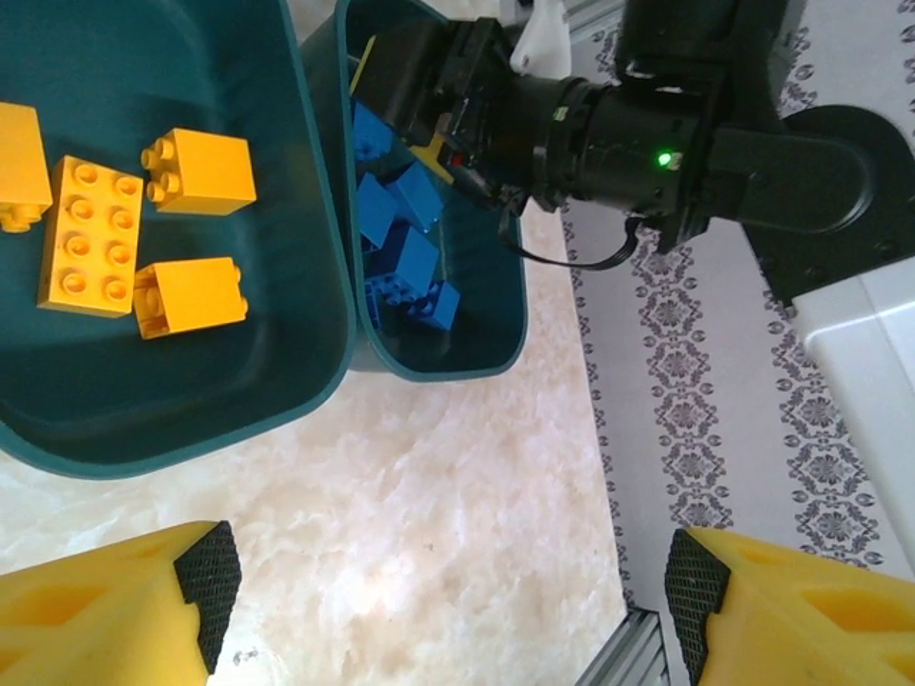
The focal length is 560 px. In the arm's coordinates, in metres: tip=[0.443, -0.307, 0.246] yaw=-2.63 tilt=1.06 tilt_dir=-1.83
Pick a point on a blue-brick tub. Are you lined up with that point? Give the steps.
Blue-brick tub: at (486, 359)
Going straight down, the gripper lands at: (30, 501)
Gap right in the image ≈ 0.246 m
Gap up in the image ≈ 0.093 m
Image right, in the arm's axes = (cos(yaw), sin(yaw)) = (cos(-2.63), sin(-2.63)) = (-0.872, -0.490)
Image up, in the arm's axes = (-sin(yaw), cos(yaw)) = (0.490, -0.872)
Move = gap right · image right + gap up · image up = 0.246 · (-0.872, -0.490) + 0.093 · (0.490, -0.872) = (-0.169, -0.202) m
Target = tip + move = (0.443, -0.307) + (-0.169, -0.202) = (0.274, -0.509) m
Distance to move = √((-0.169)² + (-0.202)²) = 0.263 m
Lined up (within 0.02 m)? 0.263 ≥ 0.02, so no
